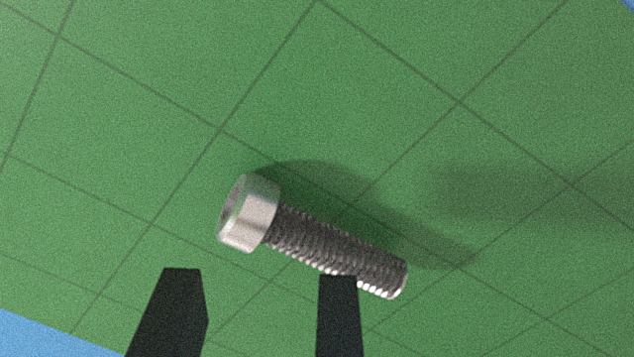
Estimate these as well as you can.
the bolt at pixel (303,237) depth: 169 millimetres
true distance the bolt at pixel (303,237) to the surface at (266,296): 59 millimetres
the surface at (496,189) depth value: 177 millimetres
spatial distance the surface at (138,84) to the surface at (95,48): 15 millimetres
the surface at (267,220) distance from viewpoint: 160 millimetres
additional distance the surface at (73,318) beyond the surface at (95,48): 83 millimetres
